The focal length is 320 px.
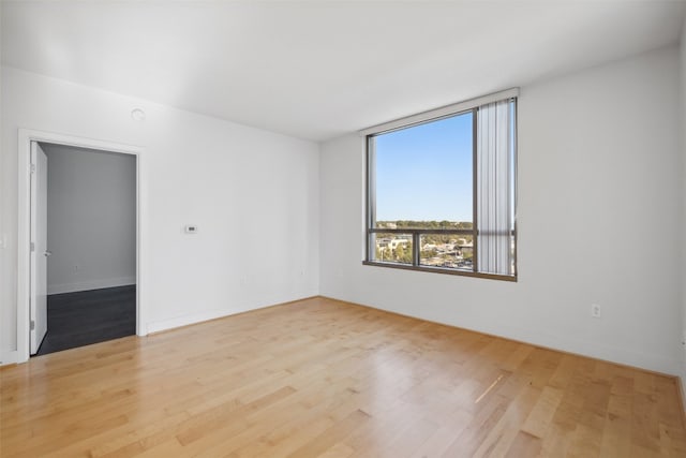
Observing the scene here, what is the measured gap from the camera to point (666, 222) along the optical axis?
8.59 feet

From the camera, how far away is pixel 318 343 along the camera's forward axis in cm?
337

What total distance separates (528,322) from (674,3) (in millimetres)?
2747

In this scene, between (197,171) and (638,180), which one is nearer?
(638,180)

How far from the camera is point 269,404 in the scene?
2209 millimetres

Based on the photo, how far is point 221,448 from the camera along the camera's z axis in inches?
69.3

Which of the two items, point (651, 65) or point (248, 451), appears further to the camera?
point (651, 65)

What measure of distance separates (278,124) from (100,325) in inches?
138

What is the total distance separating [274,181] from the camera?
502 cm

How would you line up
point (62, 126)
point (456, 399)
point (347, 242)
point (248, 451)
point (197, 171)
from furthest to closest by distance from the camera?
point (347, 242) → point (197, 171) → point (62, 126) → point (456, 399) → point (248, 451)

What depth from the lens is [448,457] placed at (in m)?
1.69

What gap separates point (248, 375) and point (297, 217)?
120 inches

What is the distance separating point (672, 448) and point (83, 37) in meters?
4.72

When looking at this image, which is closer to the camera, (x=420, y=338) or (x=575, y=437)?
(x=575, y=437)

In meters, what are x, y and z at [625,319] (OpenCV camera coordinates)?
(2.47, 0.79, 2.78)

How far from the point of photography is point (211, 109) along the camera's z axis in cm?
402

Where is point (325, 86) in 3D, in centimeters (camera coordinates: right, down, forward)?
(-19, -150, 335)

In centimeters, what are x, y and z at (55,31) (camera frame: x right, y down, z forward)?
(-216, -148, 238)

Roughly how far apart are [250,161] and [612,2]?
411 cm

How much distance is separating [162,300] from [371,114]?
11.5ft

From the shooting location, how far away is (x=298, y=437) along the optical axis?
1867 millimetres

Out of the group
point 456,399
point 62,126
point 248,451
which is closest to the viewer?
point 248,451

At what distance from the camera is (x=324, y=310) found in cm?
469
